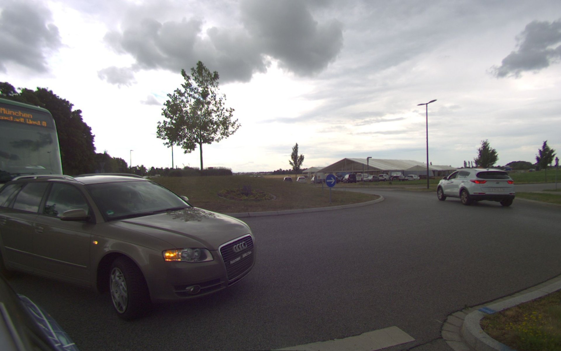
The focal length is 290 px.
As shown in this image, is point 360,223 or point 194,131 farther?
point 194,131

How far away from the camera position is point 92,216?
200 inches

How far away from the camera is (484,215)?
32.4 feet

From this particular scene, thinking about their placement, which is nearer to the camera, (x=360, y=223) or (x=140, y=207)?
(x=140, y=207)

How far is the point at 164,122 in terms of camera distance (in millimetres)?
20751

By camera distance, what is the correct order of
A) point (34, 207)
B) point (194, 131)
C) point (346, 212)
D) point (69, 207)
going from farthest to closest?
point (194, 131) → point (346, 212) → point (34, 207) → point (69, 207)

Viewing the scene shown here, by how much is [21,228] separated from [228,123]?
19.2 metres

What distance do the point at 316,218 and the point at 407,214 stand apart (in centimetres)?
340

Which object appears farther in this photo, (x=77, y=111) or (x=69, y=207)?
(x=77, y=111)

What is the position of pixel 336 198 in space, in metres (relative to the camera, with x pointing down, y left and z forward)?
(1.20, -3.05, 14.79)

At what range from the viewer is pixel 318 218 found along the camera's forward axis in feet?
29.5

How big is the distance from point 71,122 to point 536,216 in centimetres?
5379

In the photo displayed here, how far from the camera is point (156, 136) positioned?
19.5m

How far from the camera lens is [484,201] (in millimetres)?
12366

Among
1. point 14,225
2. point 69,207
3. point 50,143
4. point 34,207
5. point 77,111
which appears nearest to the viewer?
point 14,225

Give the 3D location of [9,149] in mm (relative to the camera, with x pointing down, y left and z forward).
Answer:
(-647, 6982, 7628)

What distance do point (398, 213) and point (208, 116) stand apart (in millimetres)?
13023

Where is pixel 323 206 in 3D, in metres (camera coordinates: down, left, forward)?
(1.27, -1.94, 12.04)

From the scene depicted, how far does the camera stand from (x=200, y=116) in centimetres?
2054

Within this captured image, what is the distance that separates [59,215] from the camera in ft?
12.9

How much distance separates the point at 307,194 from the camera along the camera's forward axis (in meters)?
15.0

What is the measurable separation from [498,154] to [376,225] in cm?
4147

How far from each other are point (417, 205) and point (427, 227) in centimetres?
589
